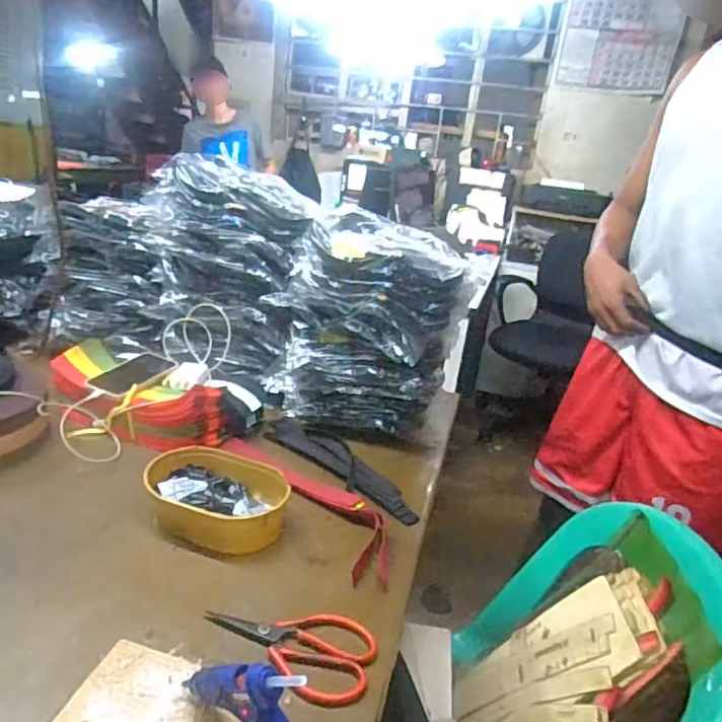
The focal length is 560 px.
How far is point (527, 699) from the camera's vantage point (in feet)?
2.42

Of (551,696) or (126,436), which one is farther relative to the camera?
(126,436)

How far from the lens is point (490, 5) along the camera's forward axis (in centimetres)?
244.0

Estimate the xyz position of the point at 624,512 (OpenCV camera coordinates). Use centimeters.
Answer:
(38.7, 22.3, 83.1)

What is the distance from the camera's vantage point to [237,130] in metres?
2.40

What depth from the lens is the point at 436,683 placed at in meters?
0.88

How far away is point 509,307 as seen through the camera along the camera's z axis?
8.065 feet

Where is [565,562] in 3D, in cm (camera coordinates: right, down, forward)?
(32.0, 31.5, 88.5)

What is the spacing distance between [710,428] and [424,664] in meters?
0.58

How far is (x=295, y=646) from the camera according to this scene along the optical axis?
574mm

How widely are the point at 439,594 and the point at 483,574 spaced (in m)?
0.29

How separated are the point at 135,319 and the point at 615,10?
2340 millimetres

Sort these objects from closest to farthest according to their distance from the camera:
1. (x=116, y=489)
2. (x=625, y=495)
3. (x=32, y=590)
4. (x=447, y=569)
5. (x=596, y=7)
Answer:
1. (x=32, y=590)
2. (x=116, y=489)
3. (x=625, y=495)
4. (x=447, y=569)
5. (x=596, y=7)

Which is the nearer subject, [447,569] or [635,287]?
[635,287]

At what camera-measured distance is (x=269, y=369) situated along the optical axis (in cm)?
99.3

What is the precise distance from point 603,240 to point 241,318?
0.66 meters

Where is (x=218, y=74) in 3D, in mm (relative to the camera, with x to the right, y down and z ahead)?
(-579, -1164, 2295)

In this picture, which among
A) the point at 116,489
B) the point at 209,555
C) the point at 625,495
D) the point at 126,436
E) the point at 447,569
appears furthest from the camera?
the point at 447,569

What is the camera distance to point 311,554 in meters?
0.70

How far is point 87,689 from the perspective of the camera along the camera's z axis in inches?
19.78

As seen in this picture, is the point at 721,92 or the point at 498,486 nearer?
the point at 721,92

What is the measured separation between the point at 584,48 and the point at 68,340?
7.927ft

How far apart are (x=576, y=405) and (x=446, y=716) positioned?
0.56 m
